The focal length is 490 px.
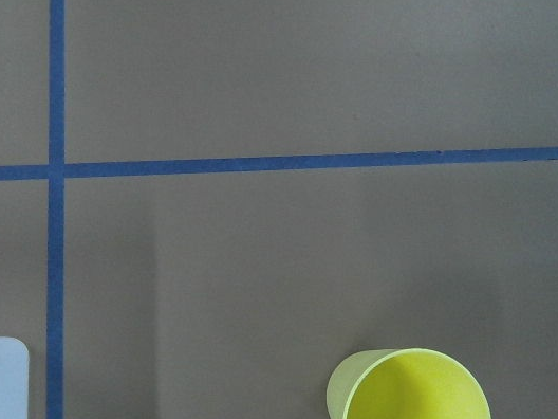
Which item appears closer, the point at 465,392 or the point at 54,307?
the point at 465,392

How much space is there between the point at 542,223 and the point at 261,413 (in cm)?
24.0

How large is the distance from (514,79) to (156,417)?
0.349m

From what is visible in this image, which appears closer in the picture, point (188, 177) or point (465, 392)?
point (465, 392)

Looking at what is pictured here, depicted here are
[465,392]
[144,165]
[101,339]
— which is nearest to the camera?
[465,392]

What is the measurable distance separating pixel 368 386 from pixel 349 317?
4.5 centimetres

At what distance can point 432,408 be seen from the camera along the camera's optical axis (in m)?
0.292

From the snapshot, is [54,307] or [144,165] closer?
[54,307]

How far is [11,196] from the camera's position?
1.036ft

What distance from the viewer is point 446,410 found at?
0.926ft

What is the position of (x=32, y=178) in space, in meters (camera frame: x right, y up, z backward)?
(-0.161, 0.020, -0.320)

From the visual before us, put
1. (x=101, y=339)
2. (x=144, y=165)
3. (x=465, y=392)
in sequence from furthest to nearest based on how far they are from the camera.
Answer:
(x=144, y=165) > (x=101, y=339) > (x=465, y=392)

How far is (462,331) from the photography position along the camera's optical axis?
0.335 meters

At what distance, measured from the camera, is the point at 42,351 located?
301 millimetres

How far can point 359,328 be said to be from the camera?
12.89 inches

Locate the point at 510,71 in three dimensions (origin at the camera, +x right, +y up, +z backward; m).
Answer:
(0.176, 0.105, -0.378)

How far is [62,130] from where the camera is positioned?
1.076 feet

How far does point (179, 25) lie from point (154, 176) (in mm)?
110

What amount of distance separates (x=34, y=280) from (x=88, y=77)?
140mm

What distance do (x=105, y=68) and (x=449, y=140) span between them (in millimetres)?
248

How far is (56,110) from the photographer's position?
33.0 cm

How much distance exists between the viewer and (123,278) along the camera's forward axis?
0.315 m

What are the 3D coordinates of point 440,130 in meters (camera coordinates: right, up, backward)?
(0.117, 0.057, -0.361)
